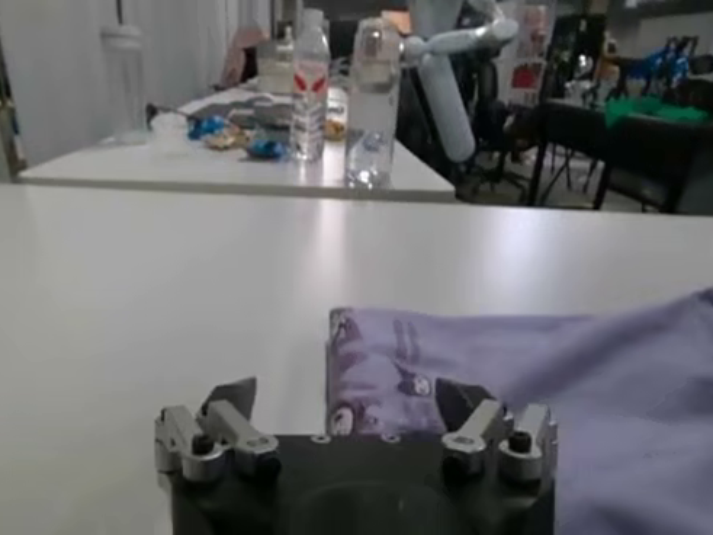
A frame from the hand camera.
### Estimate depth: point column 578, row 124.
244.6 centimetres

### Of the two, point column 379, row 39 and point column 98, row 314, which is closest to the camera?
point column 98, row 314

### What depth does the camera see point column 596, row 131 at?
233.7 centimetres

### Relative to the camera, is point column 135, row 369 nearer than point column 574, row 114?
yes

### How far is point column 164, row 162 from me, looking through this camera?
72.7 centimetres

